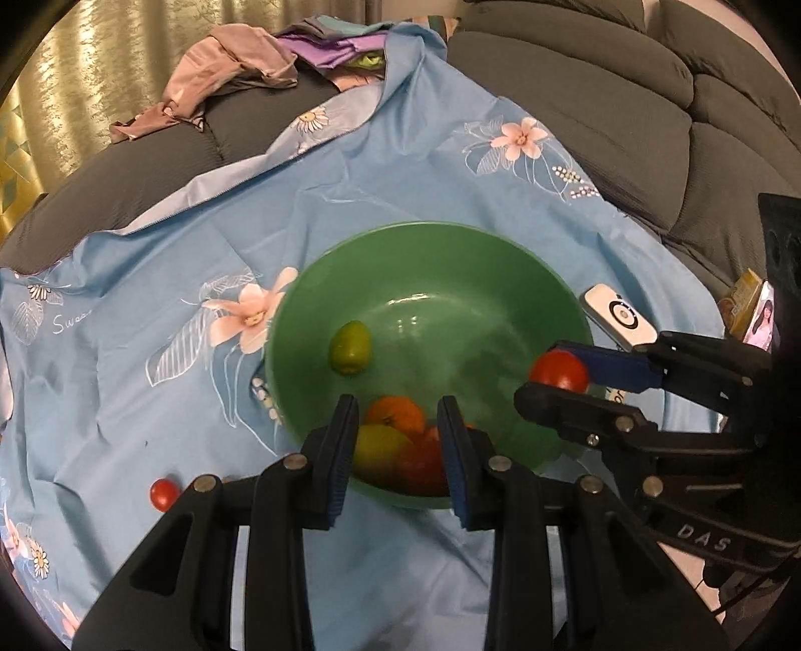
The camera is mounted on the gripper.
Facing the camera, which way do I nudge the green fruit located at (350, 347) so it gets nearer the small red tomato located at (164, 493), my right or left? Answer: Right.
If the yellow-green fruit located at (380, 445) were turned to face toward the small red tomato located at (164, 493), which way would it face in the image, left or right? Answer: Left.
